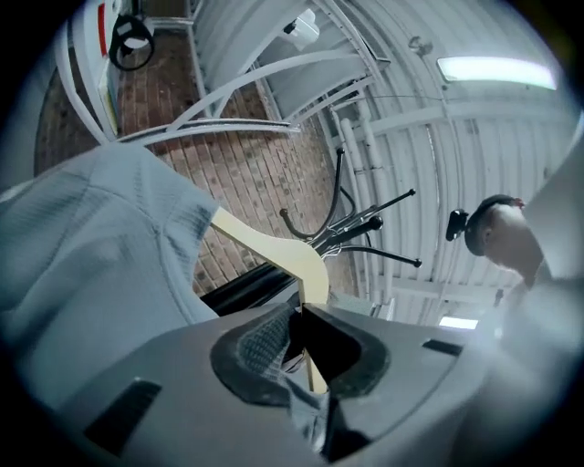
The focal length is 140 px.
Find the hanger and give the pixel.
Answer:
(273, 252)

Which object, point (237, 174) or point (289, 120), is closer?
point (237, 174)

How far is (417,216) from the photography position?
1.234 meters

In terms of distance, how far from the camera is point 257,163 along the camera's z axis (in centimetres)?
73.5

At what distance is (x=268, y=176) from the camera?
78.8 cm

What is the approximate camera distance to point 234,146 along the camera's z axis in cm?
63.3

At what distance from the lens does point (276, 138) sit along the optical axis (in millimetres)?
820

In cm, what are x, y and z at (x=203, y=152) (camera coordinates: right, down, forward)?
(-42.8, -38.8, 52.9)

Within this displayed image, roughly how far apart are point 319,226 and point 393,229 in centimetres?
107.4

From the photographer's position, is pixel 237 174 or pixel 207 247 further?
pixel 237 174

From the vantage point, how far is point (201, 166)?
532 mm

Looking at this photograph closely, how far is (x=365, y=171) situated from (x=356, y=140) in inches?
12.81

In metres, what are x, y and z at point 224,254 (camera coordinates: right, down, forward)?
(-0.330, 0.100, 0.621)

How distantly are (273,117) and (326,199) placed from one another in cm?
77.3

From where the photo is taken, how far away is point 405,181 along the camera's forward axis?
1182mm

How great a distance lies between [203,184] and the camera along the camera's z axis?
54.9 cm

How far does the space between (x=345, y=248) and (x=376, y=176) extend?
43.53 inches

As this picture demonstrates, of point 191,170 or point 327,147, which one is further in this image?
point 327,147
